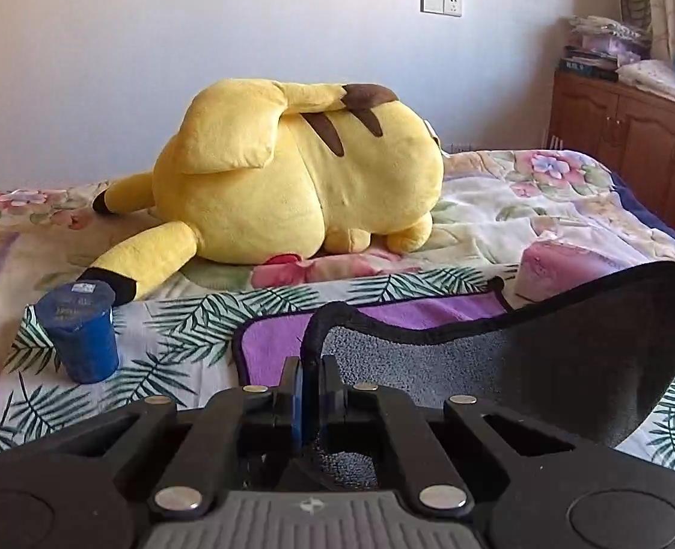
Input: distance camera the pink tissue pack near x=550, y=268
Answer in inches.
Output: approximately 17.1in
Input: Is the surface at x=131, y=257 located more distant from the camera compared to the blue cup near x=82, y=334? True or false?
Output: true
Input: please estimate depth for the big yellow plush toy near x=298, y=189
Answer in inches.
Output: approximately 20.4in
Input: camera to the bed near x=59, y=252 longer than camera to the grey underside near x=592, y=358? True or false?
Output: true
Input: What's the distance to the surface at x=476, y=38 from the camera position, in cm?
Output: approximately 147.7cm
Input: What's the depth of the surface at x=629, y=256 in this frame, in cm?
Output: approximately 42.3cm
